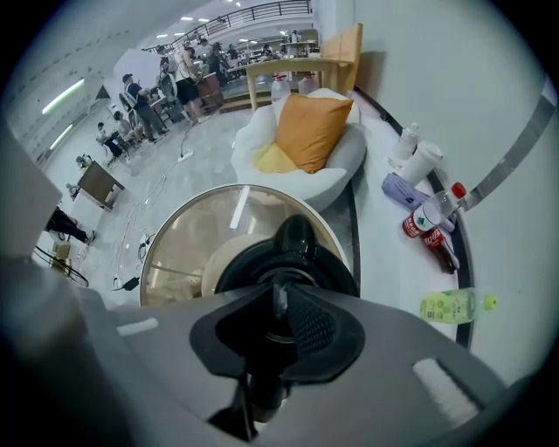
[request] please estimate depth for pixel x=347, y=273
Report lengths in m.
[reply] 0.098
[request] between pixel x=181, y=127 and pixel x=251, y=131 which is further from camera
[reply] pixel x=181, y=127
[request] how far away is pixel x=168, y=139 from the camera in this shot
Report lengths in m.
[reply] 1.899
[request] depth check: pixel x=203, y=132 vs pixel x=378, y=189, which is farther
[reply] pixel x=203, y=132
[request] Roughly how far is pixel x=168, y=139 from pixel x=303, y=152 in the actual scene (m)?
[reply] 2.925
[request] If I'm looking through this camera, how far away is pixel x=303, y=152 (m)?
[reply] 0.595
[request] How far do you reckon pixel x=251, y=131 is from pixel x=181, y=127 (m)?
[reply] 2.518
